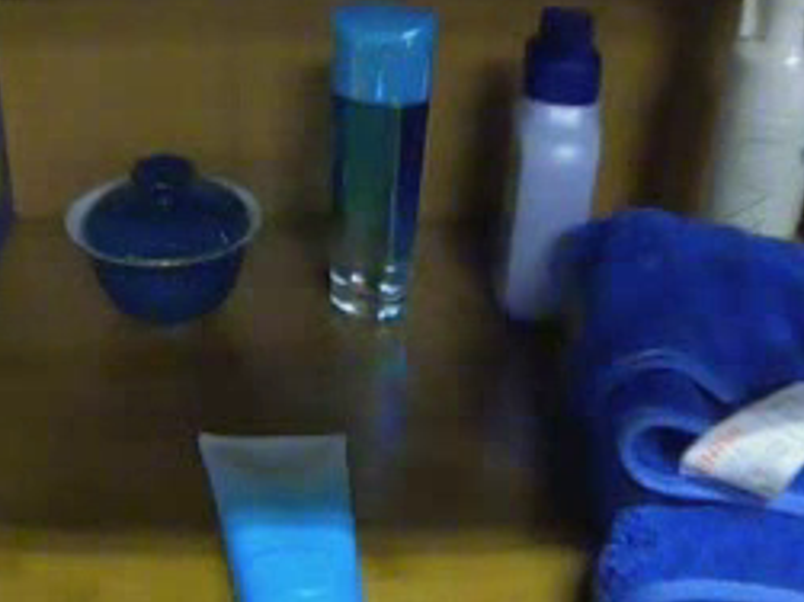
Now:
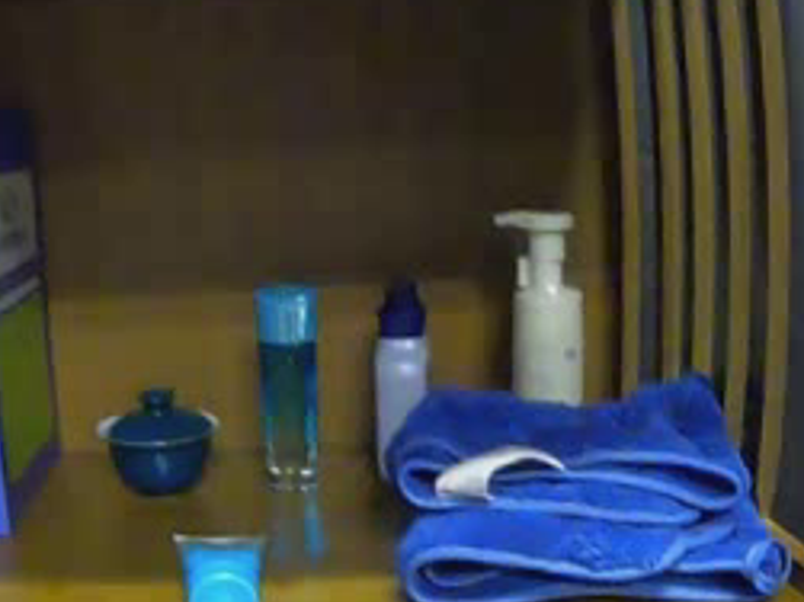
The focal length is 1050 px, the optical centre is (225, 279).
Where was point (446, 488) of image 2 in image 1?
[699, 466]
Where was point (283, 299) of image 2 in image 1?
[377, 30]
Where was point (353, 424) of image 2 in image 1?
[467, 202]
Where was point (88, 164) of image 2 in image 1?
out of view
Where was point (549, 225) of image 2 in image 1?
out of view
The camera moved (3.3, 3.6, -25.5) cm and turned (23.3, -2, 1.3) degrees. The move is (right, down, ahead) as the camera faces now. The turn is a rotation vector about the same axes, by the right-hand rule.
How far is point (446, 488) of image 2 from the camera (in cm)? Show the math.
In image 1: (699, 466)
Lens distortion: too large to triangulate
Depth: about 45.2 cm
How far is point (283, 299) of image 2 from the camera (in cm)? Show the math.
In image 1: (377, 30)
Lens distortion: too large to triangulate
Depth: about 60.9 cm
